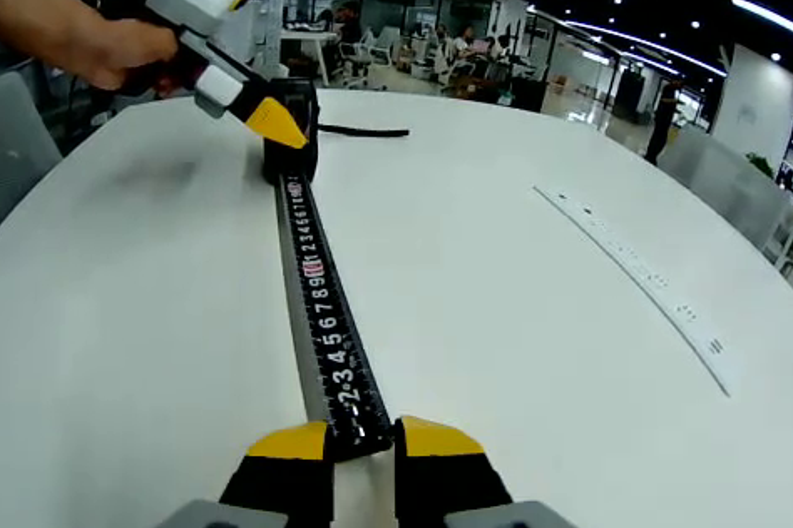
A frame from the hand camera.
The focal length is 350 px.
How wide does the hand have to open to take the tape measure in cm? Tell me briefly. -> I'd say 2.9 centimetres.
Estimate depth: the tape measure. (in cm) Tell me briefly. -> 12.5 centimetres.
